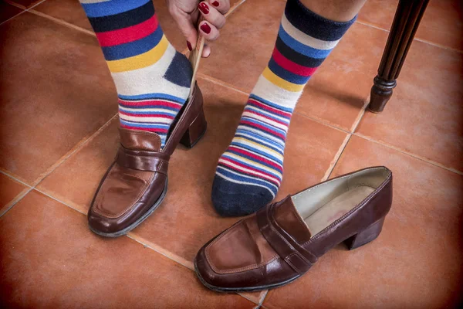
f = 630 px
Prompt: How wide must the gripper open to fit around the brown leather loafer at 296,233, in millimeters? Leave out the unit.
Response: 77

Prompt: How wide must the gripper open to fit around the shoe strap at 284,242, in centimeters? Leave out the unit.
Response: 2.3

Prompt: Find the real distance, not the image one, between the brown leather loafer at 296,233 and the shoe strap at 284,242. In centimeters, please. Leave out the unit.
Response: 1.7

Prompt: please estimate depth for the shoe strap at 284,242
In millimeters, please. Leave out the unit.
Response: 674

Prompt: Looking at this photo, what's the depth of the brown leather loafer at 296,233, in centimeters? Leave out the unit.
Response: 66.7

